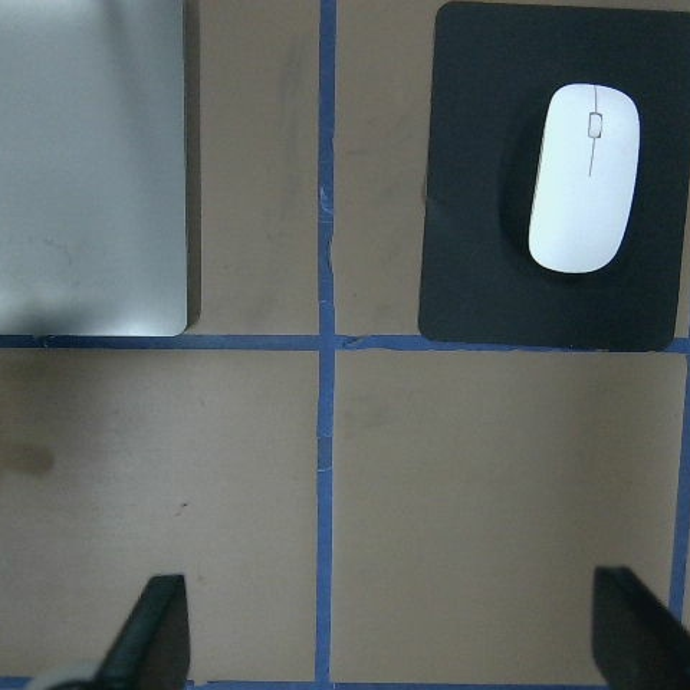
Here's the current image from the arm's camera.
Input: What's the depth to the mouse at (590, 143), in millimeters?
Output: roughly 394 millimeters
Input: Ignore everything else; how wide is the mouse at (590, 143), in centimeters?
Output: roughly 5.9 centimeters
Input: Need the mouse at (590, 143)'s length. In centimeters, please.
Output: roughly 11.3 centimeters
